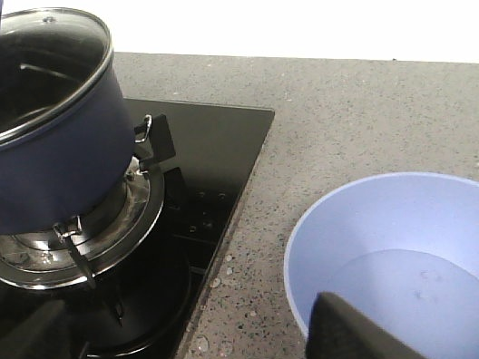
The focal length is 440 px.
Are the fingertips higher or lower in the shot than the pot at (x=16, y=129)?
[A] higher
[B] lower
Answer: B
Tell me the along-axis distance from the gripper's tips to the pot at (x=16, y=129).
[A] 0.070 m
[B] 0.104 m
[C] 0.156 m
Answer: C
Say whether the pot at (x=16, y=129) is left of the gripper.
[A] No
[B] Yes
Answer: B
